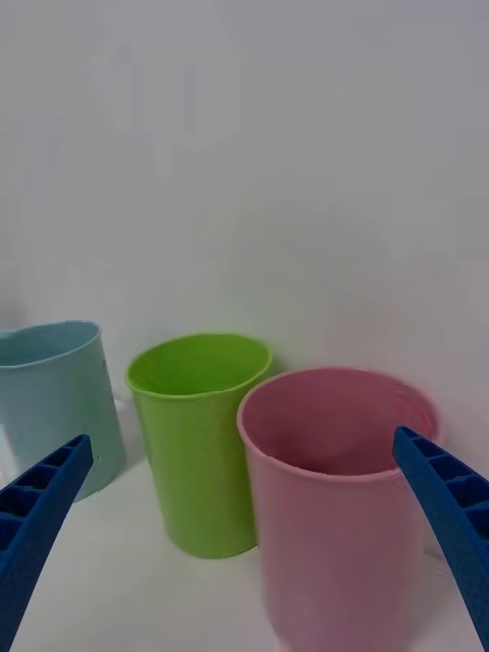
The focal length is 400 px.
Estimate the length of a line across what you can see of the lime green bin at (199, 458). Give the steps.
Physical size ~ 26.7 cm
Edges: (192, 335), (249, 549)
Size in the image = sqrt((249 - 192)**2 + (549 - 335)**2) = 221 px
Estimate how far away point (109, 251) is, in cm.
64.9
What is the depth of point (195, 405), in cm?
38.1
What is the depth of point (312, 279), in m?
0.43
